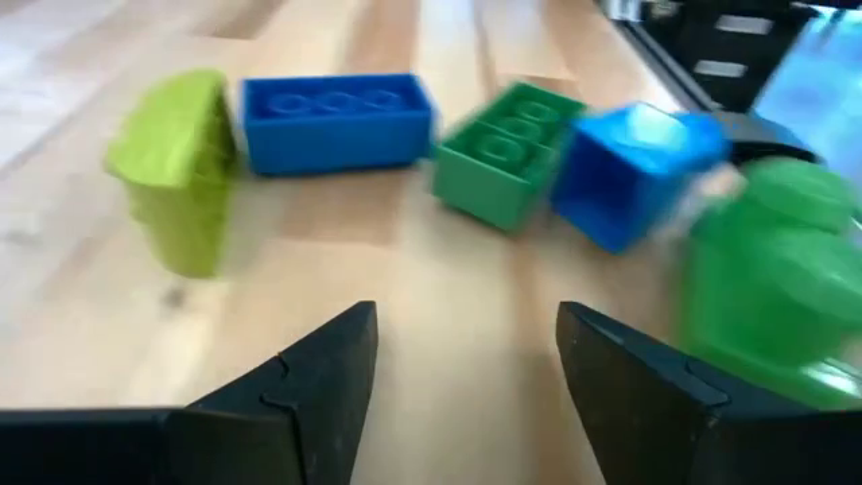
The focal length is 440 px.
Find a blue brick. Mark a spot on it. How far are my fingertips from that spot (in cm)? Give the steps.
Where the fingertips would meet: pixel (474, 323), depth ≈ 11.0 cm
Blue brick: pixel (333, 123), depth ≈ 14.2 cm
Ahead = object depth − fingertip depth = 14.2 − 11.0 = 3.2 cm
Right of the fingertips ≈ -4.3 cm
Down from the fingertips ≈ -5.9 cm
Distance = √(ahead² + right² + down²) = √(3.2² + (-4.3)² + (-5.9)²) = 8.0 cm
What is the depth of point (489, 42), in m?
0.268
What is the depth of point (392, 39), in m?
0.258
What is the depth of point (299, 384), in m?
0.064
